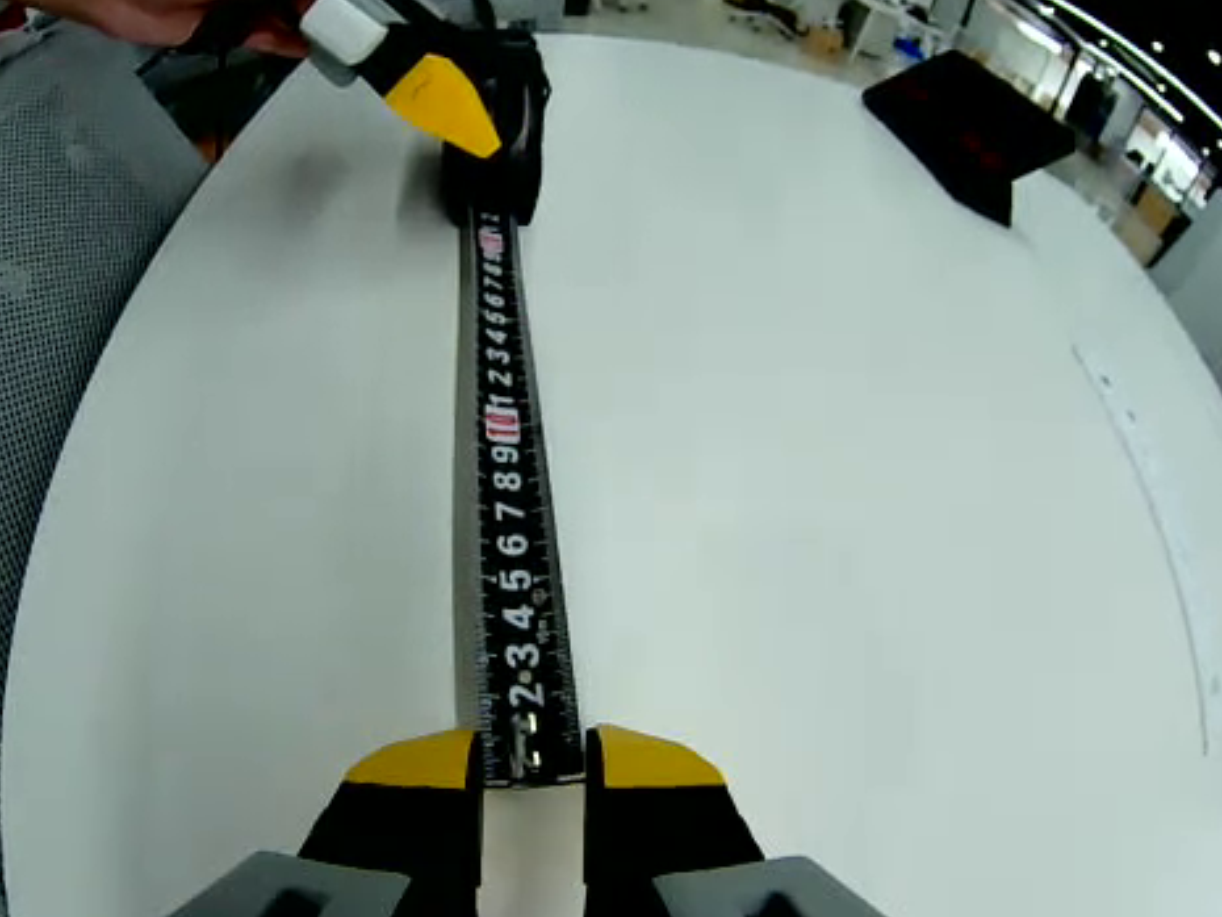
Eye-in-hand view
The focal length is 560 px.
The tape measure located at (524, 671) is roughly 2.3 centimeters across.
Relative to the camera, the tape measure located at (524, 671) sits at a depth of 12.5 centimeters.
